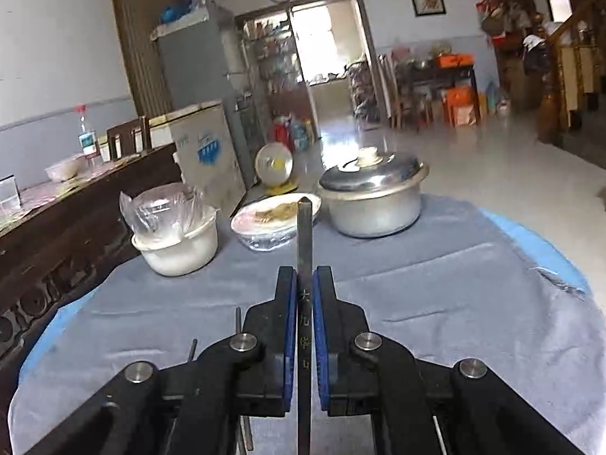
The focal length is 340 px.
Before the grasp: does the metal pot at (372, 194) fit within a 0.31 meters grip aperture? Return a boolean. true
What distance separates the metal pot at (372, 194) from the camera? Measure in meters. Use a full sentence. The distance from the camera to the metal pot at (372, 194) is 0.553 meters.
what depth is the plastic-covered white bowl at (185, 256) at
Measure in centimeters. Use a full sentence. The estimated depth of the plastic-covered white bowl at (185, 256) from the camera is 60.2 centimeters.
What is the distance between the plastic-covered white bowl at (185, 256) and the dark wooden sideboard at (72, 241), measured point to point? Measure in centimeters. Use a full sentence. The segment joining the plastic-covered white bowl at (185, 256) and the dark wooden sideboard at (72, 241) has a length of 27.7 centimeters.
